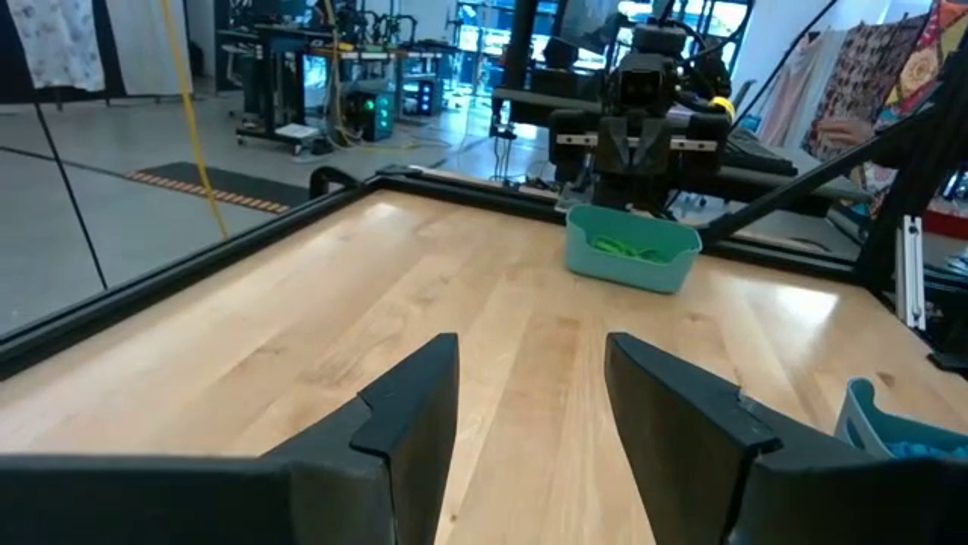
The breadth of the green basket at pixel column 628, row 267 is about 13.9 cm.
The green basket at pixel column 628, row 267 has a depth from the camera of 55.1 cm.
